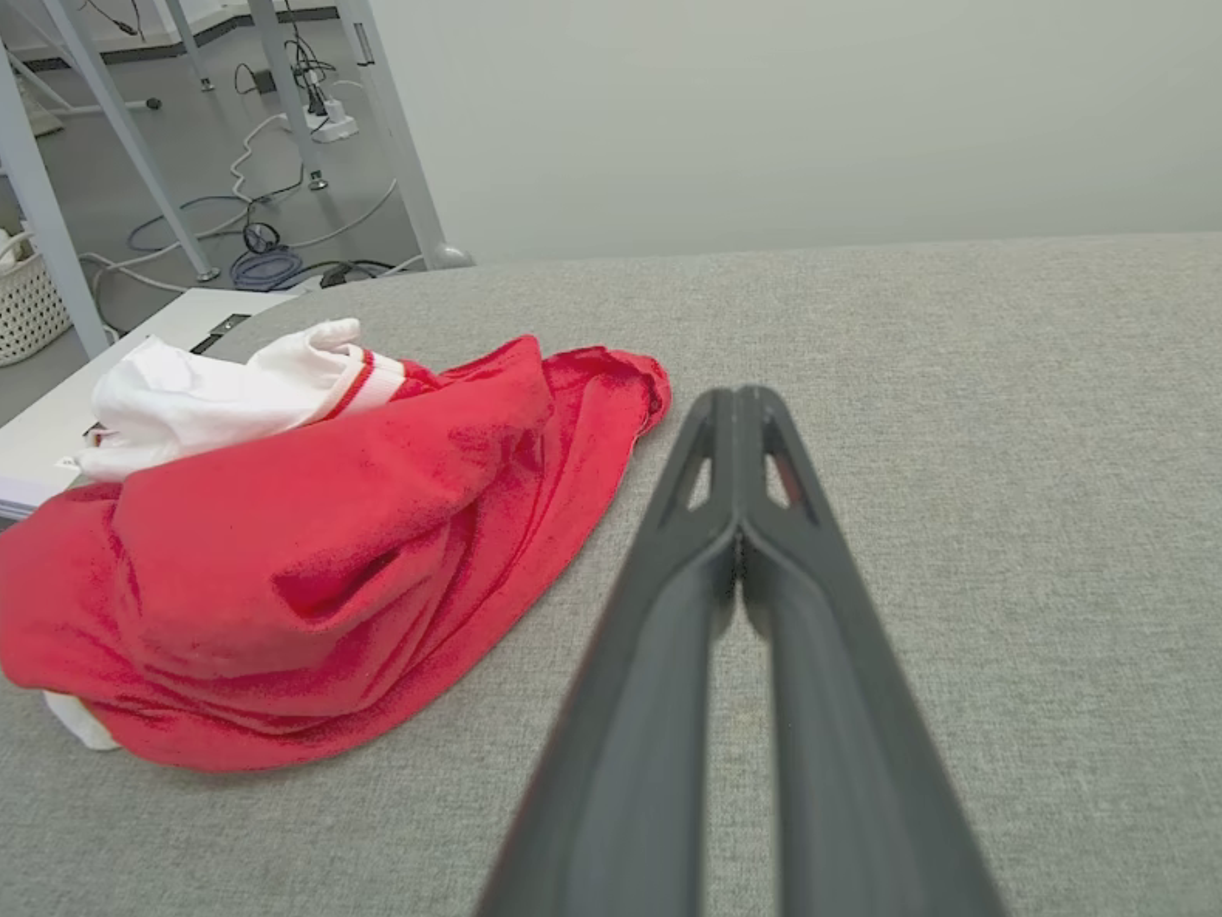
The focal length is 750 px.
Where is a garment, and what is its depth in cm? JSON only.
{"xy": [256, 593], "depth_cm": 18.2}
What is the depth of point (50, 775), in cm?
23.3
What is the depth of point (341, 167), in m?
1.664
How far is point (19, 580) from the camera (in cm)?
22.8
